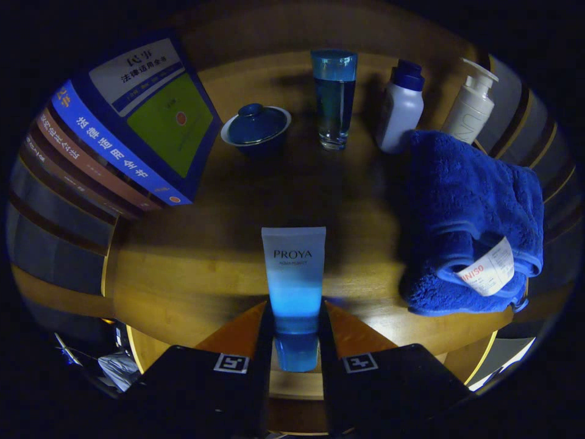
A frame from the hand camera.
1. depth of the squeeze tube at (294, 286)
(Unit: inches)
4.1 in
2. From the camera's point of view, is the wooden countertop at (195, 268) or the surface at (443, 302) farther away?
the wooden countertop at (195, 268)
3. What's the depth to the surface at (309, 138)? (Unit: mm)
232 mm
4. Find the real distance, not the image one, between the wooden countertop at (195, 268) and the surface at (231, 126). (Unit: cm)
17.3 cm
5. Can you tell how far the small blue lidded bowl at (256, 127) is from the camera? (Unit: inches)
6.9 in
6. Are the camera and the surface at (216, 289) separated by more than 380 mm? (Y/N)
N
